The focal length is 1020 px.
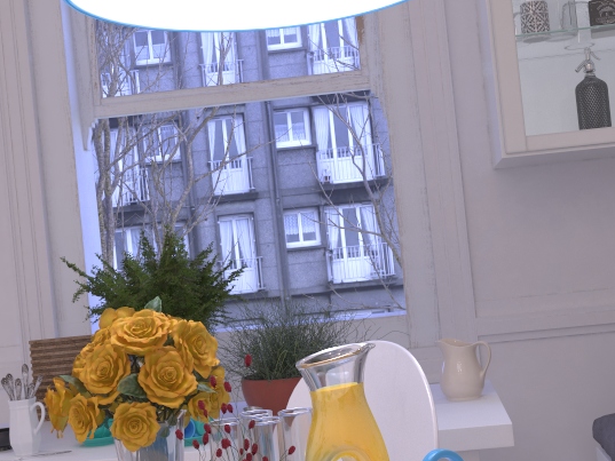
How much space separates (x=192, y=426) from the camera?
2.31m

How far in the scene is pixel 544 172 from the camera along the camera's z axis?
3.14 m

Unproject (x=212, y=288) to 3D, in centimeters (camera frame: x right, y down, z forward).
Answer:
(-26, 16, 279)

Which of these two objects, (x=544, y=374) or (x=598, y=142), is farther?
(x=544, y=374)

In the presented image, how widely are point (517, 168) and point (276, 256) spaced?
358cm

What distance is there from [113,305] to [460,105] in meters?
1.25

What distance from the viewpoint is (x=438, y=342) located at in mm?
2568

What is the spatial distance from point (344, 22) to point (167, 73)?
614mm

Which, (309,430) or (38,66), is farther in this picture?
(38,66)

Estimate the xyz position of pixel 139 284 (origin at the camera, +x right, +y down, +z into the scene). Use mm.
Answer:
(-441, 142, 2699)

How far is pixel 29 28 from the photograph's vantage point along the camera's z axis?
337 centimetres

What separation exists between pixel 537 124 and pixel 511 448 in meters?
1.05

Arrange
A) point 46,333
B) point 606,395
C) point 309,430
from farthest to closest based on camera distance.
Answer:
point 46,333 → point 606,395 → point 309,430

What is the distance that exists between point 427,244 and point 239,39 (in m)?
0.93

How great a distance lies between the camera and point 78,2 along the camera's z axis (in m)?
1.51

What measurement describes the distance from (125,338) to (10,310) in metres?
2.22

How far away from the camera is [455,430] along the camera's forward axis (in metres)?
2.16

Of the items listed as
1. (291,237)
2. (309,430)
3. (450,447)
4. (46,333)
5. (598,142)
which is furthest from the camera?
(291,237)

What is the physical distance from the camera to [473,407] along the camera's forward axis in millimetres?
2398

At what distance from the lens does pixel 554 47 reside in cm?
275

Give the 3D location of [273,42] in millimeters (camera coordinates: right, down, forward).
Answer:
(-113, -624, 3394)

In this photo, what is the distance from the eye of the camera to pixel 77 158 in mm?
3369

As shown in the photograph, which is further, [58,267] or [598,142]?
[58,267]
